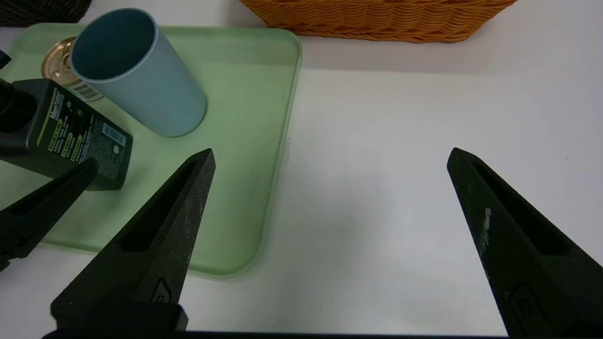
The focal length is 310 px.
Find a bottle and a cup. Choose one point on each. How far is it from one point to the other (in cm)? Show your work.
Bottle: at (57, 133), depth ≈ 23.6 cm
Cup: at (153, 85), depth ≈ 24.3 cm
Gap across the image ≈ 8.2 cm
Depth gap = 24.3 − 23.6 = 0.7 cm
Distance = √(gap across the image² + depth gap²) = √(8.2² + 0.7²) = 8.2 cm
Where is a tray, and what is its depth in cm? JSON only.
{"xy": [241, 60], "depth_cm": 34.6}
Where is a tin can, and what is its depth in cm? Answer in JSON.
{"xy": [57, 72], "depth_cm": 32.9}
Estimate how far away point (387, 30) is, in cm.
31.6
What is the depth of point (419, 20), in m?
0.289
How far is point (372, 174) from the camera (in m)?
0.282
